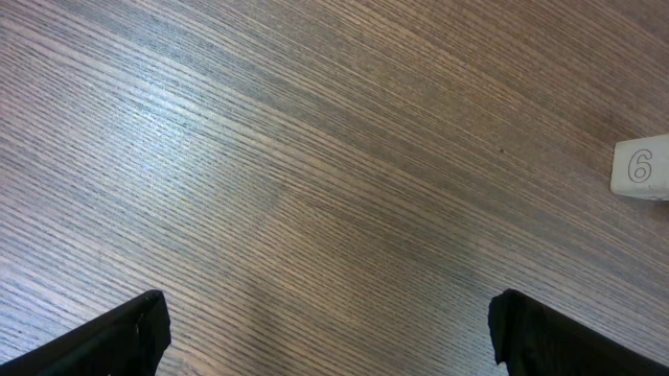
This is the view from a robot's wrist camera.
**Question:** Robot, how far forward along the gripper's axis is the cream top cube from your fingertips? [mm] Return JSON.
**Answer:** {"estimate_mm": 92}

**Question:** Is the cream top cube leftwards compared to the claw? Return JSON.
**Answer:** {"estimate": false}

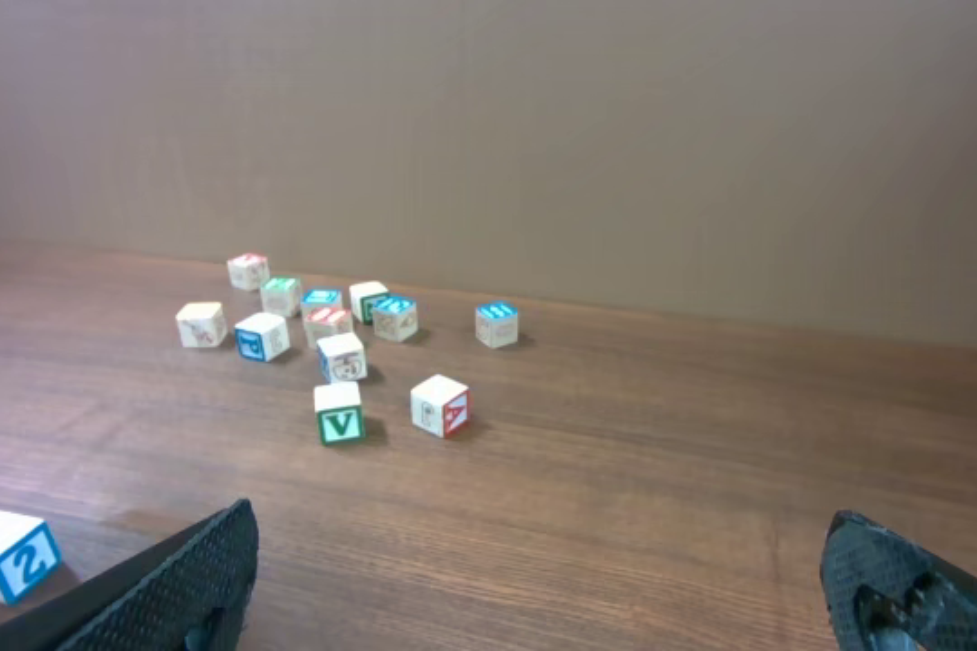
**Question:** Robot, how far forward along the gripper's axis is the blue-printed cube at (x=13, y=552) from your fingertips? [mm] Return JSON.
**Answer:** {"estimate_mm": 132}

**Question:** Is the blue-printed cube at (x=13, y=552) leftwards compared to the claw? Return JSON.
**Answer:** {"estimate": true}

